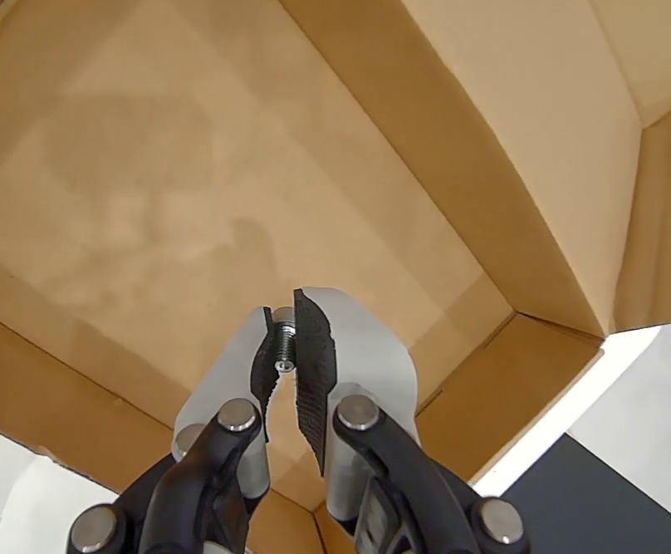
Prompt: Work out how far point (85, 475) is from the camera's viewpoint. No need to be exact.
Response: Approximately 6 inches.

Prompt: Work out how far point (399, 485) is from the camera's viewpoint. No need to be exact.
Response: Approximately 3 inches.

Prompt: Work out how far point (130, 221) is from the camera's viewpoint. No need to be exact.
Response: Approximately 8 inches.

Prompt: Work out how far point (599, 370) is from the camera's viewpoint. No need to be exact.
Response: Approximately 13 inches.

